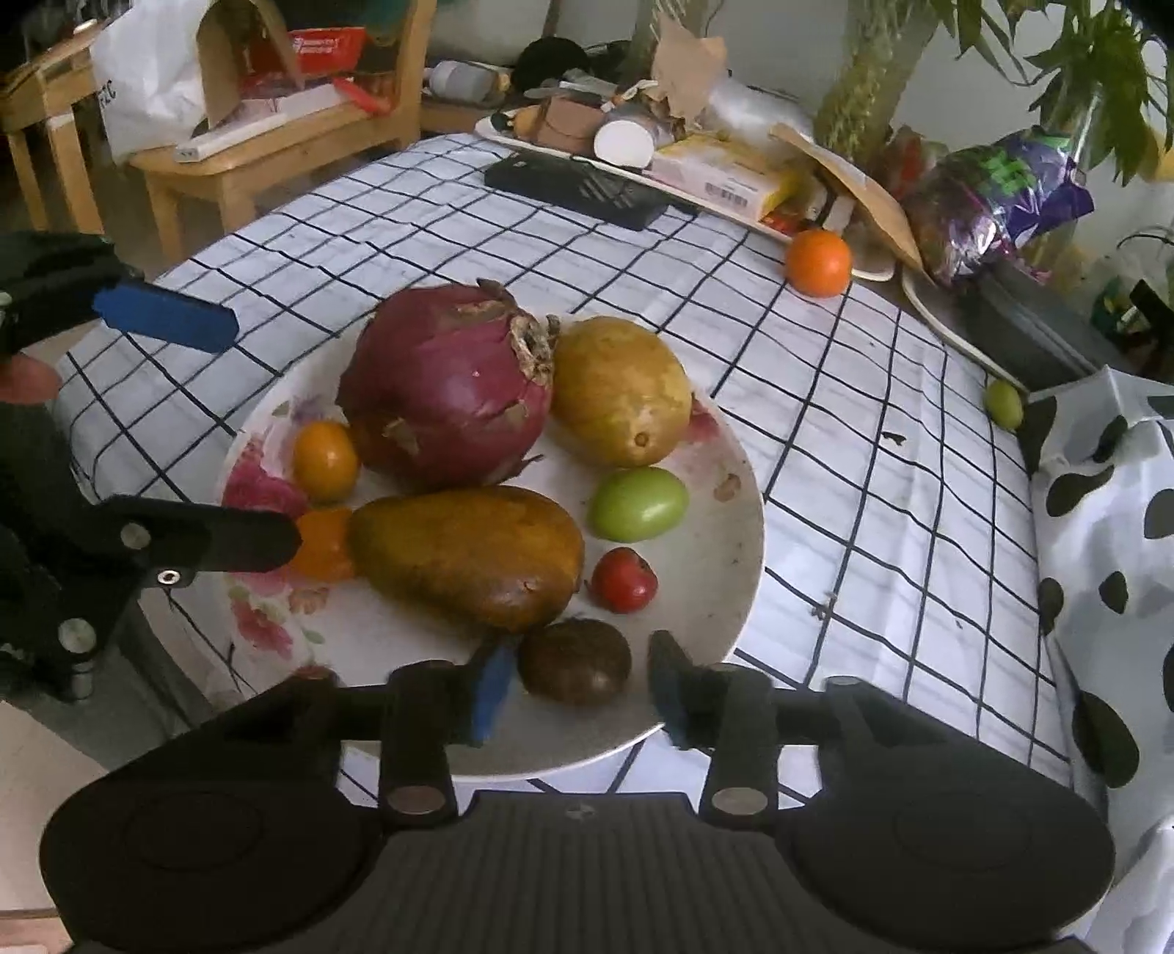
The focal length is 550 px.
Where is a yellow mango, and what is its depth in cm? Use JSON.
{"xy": [619, 392], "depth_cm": 19.0}
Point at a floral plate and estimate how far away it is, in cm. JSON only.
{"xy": [734, 505], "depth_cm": 20.3}
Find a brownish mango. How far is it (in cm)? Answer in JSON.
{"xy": [469, 557], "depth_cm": 15.7}
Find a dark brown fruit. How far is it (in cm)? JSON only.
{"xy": [575, 661], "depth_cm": 15.6}
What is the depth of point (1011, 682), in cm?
19.9
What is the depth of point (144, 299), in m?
0.13
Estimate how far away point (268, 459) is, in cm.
19.1
